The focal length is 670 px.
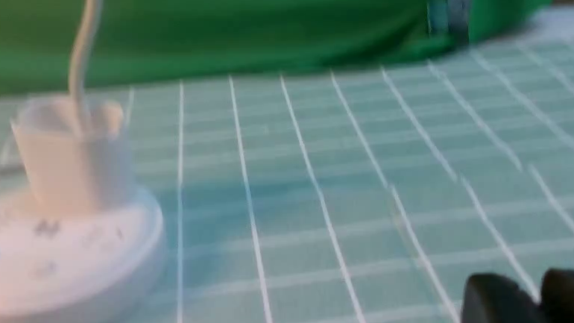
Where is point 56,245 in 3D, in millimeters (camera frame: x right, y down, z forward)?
(-130, 47, 378)

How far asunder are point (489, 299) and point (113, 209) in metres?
0.325

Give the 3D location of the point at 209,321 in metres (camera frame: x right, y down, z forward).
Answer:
(-0.042, 0.086, 0.364)

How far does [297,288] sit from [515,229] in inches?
5.55

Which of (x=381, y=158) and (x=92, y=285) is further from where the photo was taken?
(x=381, y=158)

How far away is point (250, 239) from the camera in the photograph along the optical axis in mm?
425

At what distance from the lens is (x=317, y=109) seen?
0.578m

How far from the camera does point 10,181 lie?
1.632 feet

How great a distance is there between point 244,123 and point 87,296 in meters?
0.244

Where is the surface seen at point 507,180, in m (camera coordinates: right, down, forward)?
(0.149, 0.013, 0.465)

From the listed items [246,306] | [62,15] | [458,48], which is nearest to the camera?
[246,306]

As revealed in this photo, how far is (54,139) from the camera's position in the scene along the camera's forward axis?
379 mm

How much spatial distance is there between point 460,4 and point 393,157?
24.2 cm

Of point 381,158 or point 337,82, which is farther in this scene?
point 337,82

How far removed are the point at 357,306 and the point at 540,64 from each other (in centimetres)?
36.7

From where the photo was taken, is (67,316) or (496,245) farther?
(496,245)

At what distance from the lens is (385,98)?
58.7cm

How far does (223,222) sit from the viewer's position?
442 millimetres

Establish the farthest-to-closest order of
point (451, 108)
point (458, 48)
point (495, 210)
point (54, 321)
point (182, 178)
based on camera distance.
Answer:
1. point (458, 48)
2. point (451, 108)
3. point (182, 178)
4. point (495, 210)
5. point (54, 321)

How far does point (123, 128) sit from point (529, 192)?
0.868 ft

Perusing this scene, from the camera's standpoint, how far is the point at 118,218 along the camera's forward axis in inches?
15.63

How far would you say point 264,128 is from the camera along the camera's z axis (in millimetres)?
551

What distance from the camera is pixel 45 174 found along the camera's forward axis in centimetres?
39.9
